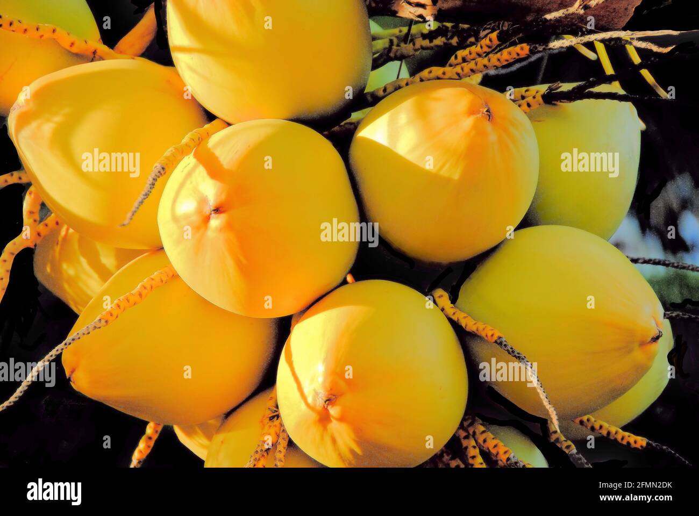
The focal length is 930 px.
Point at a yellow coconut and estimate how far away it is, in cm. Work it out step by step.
Location: (168, 351)
Endpoints: (71, 332), (268, 362)
Size in pixels = √((268 - 71)² + (362 - 332)²) = 199 px
Real size ≈ 19.4 cm
Distance from the camera = focal length × real size / size in pixels = 930 × 19.4 / 199 = 90.7 cm
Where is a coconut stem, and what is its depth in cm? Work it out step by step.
Location: (173, 162)
Endpoints: (119, 224), (216, 118)
Size in pixels = √((216 - 119)² + (224 - 118)²) = 144 px
Real size ≈ 13.4 cm
Distance from the camera = focal length × real size / size in pixels = 930 × 13.4 / 144 = 86.5 cm
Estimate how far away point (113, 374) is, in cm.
89.2
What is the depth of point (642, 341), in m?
0.88
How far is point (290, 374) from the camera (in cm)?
86.8
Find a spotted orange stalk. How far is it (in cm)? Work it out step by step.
Location: (452, 71)
Endpoints: (364, 97), (529, 50)
Size in pixels = √((529 - 364)² + (97 - 50)²) = 172 px
Real size ≈ 17.1 cm
Distance from the camera = focal length × real size / size in pixels = 930 × 17.1 / 172 = 92.5 cm
